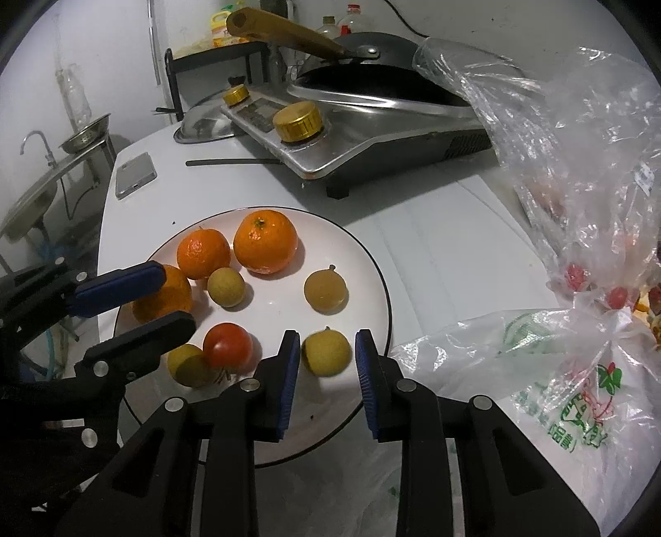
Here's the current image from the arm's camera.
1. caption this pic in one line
Black gripper fingers reach toward a plate of assorted round fruit on a white table, near a stove and some plastic bags.
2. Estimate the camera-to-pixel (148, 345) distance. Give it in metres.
0.081 meters
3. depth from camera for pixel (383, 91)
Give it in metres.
0.232 meters
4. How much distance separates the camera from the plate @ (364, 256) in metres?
0.157 meters
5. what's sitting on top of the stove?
a dark pan with a wooden handle
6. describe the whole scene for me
A white table holds a dark-rimmed plate of orange, green and red fruit, with black gripper fingers reaching in from the bottom and left. Behind the plate is a silver stove with gold knobs and a pan on it, and clear plastic bags are on the right. A sink with a faucet stands against the white wall at the far left.
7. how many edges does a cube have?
12 edges
